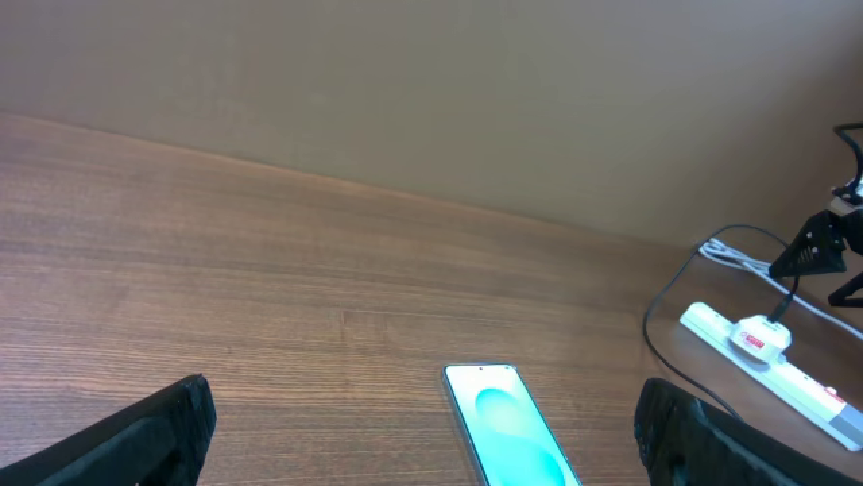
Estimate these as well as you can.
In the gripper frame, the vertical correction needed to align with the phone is 193 mm down.
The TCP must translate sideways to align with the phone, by 61 mm right.
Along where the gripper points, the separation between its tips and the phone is 135 mm.
